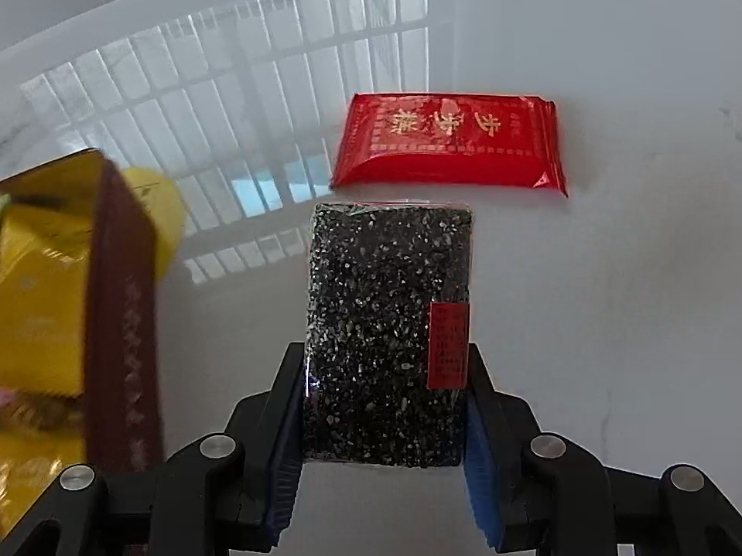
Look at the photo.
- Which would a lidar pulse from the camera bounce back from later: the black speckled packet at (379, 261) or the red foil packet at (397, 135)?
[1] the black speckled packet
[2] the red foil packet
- [2]
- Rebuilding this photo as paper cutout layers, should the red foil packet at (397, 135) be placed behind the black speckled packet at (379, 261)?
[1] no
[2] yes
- [2]
